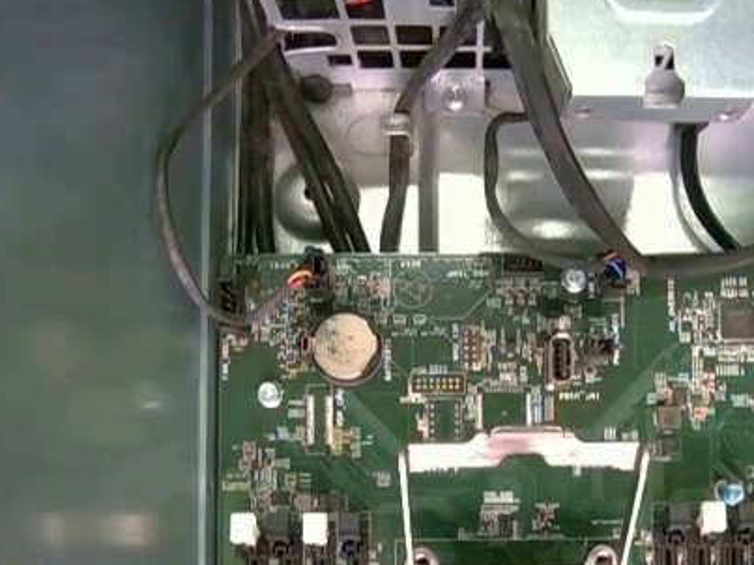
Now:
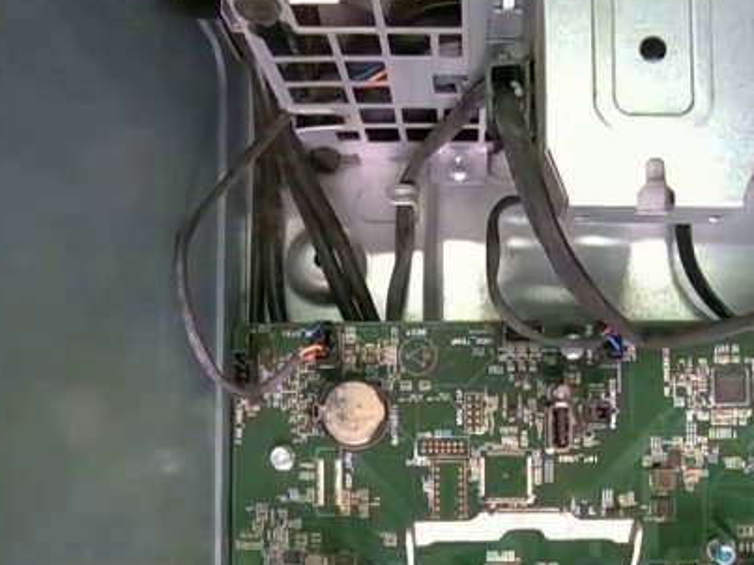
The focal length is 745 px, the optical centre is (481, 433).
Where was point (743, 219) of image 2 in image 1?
[751, 153]
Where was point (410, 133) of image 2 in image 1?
[405, 58]
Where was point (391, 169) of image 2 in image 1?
[385, 100]
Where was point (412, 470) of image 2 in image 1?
[406, 408]
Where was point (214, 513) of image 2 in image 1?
[198, 450]
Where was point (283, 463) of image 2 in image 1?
[271, 399]
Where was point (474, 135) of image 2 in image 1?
[471, 60]
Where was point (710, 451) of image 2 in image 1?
[717, 388]
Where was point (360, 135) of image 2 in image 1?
[352, 59]
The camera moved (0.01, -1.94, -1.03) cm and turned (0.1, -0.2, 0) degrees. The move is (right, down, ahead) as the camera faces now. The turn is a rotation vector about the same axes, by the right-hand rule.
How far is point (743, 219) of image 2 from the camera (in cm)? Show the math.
Same point in image 1: (751, 153)
Lens distortion: small
Corrected for the turn = (751, 153) rotated by (-0.1, 0.2, 0) degrees = (754, 154)
Shift in y = 154 - 219 = -65 px
Pixels from centre = 154 - 433 = -279 px
Depth = (focal length * move down - pixels from centre * move ahead) / shift = (745 * (-1.94) - (-279) * (-1.03)) / (-65) = (-1445.3 - 287.37) / (-65) = -1732.67 / (-65) = 26.7 cm
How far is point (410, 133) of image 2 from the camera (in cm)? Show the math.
Same point in image 1: (405, 58)
Lens distortion: small
Corrected for the turn = (405, 58) rotated by (-0.1, 0.2, 0) degrees = (408, 60)
Shift in y = 60 - 133 = -73 px
Pixels from centre = 60 - 433 = -373 px
Depth = (focal length * move down - pixels from centre * move ahead) / shift = (745 * (-1.94) - (-373) * (-1.03)) / (-73) = (-1445.3 - 384.19) / (-73) = -1829.49 / (-73) = 25.1 cm
